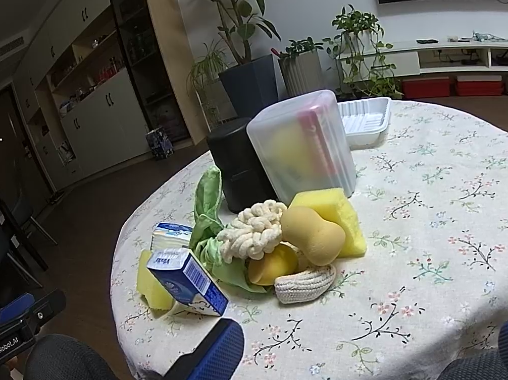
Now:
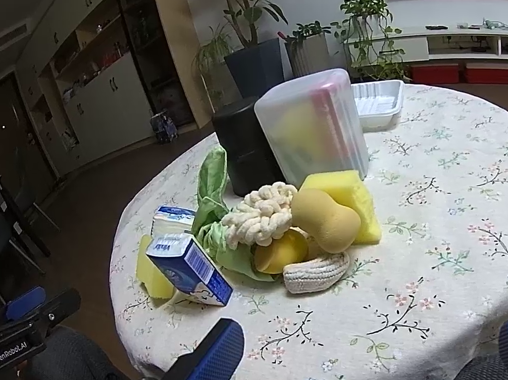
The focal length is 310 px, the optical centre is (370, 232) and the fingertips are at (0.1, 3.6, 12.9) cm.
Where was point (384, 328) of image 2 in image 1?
[367, 334]
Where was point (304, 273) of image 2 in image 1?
[294, 285]
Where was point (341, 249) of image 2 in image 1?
[327, 261]
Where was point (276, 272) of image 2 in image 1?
[268, 284]
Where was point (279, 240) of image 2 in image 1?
[270, 254]
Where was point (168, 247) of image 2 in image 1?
[168, 261]
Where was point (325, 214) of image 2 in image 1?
[312, 230]
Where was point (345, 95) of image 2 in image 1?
[331, 115]
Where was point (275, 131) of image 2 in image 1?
[266, 151]
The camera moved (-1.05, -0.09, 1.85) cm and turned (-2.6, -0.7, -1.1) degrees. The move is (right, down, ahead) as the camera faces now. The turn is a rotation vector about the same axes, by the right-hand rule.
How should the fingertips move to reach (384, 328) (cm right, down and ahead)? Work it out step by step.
Same point in image 1: (367, 334)
Lens distortion: small
Corrected for the turn = (367, 334) rotated by (2.6, 0.7, 1.1) degrees = (369, 319)
Shift in x = 369 - 384 = -15 px
Pixels from centre = 369 - 370 = -1 px
Depth = (focal length × move right - pixels from centre × move ahead) / shift = (310 × (-1.05) - (-1) × 1.85) / (-15) = (-325.5 - (-1.85)) / (-15) = -323.65 / (-15) = 21.6 cm
Right of the camera ≈ 1.0 cm
Down from the camera ≈ 6.9 cm
From the fingertips = (right, down, depth) - fingertips = (1.0, 6.9, 21.6) - (0.1, 3.6, 12.9) = (0.9, 3.3, 8.7) cm
Between the fingers? no
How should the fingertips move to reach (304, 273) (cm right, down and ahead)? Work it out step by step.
Same point in image 1: (294, 285)
Lens distortion: small
Corrected for the turn = (294, 285) rotated by (2.6, 0.7, 1.1) degrees = (298, 269)
Shift in x = 298 - 304 = -6 px, too small to triangulate
Estimated depth ≈ 24.2 cm
Right of the camera = (x - centre x) × depth / focal length = (304 - 370) × 24.2 / 310 = -5.2 cm
Down from the camera = (y - centre y) × depth / focal length = (273 - 232) × 24.2 / 310 = 3.2 cm
From the fingertips = (right, down, depth) - fingertips = (-5.2, 3.2, 24.2) - (0.1, 3.6, 12.9) = (-5.3, -0.4, 11.3) cm
Between the fingers? no
